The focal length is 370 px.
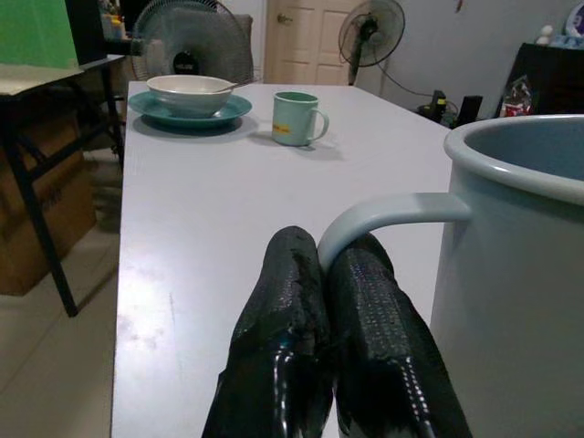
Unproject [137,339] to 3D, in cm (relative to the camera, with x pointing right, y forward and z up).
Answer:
(-10.1, 24.2, -8.1)

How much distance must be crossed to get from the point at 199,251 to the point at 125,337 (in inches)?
4.15

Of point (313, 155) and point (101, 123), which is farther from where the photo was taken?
point (101, 123)

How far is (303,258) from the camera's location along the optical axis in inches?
3.02

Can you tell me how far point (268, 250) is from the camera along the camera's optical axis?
0.084 meters

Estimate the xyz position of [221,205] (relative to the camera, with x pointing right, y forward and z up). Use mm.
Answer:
(-77, 408, 11)

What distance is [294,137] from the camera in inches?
22.82

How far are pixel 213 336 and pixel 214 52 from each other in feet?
3.541

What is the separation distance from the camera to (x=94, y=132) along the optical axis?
1131 millimetres

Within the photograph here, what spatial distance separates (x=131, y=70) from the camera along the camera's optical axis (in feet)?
4.131

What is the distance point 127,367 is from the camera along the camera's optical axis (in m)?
0.224

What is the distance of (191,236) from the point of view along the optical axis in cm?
35.3

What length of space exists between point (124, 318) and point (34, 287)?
1138 mm

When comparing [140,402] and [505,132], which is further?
[140,402]

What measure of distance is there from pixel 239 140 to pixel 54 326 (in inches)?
32.84

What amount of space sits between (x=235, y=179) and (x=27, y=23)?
89.5 centimetres

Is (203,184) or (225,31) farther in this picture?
(225,31)

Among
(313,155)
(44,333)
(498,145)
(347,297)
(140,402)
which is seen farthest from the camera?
(44,333)

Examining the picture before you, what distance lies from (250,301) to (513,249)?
0.203 feet

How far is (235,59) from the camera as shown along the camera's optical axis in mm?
1137

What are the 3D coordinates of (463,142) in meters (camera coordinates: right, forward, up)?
(0.047, 0.101, 0.020)

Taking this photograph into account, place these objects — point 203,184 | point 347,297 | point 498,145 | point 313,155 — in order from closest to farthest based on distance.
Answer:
1. point 347,297
2. point 498,145
3. point 203,184
4. point 313,155

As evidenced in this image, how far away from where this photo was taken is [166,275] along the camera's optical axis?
0.989ft
